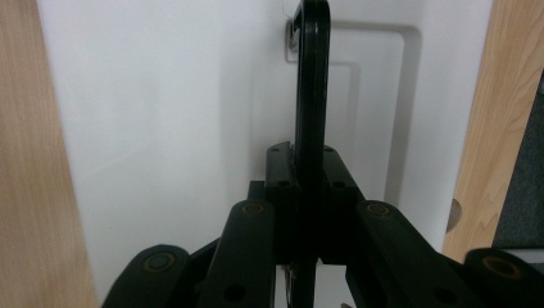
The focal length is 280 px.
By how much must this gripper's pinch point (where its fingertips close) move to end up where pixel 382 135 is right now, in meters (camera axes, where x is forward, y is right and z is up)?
(0.020, 0.044, 0.015)

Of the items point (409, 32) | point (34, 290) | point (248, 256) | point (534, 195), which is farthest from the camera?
point (534, 195)

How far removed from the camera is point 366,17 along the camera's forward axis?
113 millimetres

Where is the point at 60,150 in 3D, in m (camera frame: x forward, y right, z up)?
(0.233, -0.177, 0.002)

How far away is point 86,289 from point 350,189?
0.307 meters

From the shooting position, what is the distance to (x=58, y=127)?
22.7cm

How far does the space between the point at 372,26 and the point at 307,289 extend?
4.10 inches

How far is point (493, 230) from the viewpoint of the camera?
1.180 ft

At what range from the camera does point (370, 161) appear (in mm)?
129

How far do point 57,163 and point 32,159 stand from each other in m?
0.017

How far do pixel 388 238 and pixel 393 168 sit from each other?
82 millimetres

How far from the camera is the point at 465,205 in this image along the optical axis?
0.339m

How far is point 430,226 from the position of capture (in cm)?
13.7

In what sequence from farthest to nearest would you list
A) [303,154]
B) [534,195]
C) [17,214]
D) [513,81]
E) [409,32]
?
[534,195] > [513,81] > [17,214] > [409,32] > [303,154]

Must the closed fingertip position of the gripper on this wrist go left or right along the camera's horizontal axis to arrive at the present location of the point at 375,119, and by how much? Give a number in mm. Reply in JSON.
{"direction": "right", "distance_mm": 39}

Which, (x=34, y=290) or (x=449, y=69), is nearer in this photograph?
(x=449, y=69)

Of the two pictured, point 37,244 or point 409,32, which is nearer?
point 409,32

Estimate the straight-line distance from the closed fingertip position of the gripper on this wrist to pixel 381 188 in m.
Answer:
0.046

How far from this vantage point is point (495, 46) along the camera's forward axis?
0.285m

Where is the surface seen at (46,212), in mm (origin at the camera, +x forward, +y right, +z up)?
(245, -199, -52)

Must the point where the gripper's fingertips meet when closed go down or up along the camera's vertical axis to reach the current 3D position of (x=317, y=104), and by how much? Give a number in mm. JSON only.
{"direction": "up", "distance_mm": 20}

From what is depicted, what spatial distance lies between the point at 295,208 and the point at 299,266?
1.9cm

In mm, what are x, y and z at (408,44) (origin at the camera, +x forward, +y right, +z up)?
(121, 60, 48)

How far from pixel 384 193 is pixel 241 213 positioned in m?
0.083

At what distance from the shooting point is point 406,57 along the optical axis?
0.401 feet

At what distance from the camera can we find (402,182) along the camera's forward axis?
137 millimetres

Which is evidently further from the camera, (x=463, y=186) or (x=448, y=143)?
(x=463, y=186)
